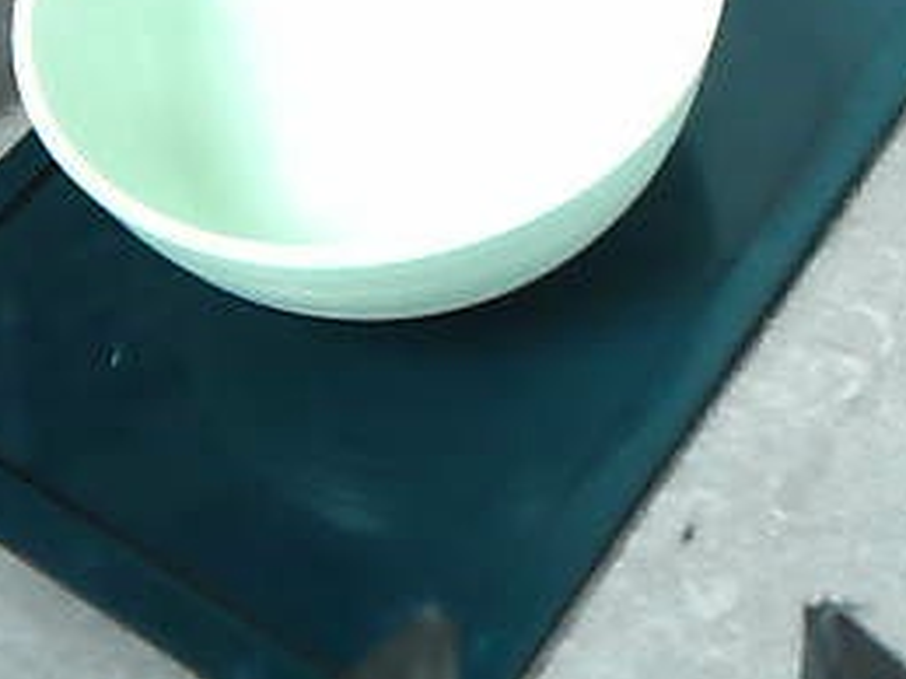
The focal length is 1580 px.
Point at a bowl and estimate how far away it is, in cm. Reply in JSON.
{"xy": [362, 33], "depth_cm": 35.1}
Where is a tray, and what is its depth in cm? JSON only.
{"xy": [253, 481], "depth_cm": 31.0}
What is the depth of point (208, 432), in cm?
31.6
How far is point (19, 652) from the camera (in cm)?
29.7
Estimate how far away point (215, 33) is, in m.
0.34
